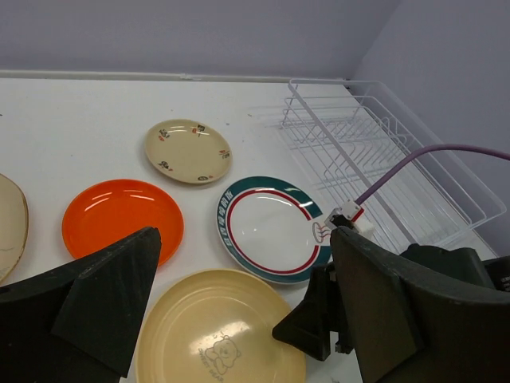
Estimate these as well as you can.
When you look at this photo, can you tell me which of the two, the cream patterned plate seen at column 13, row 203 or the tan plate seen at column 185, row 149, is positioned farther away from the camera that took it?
The tan plate.
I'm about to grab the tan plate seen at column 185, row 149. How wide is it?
Approximately 14.6cm.
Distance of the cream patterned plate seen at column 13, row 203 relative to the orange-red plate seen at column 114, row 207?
Approximately 11.3cm.
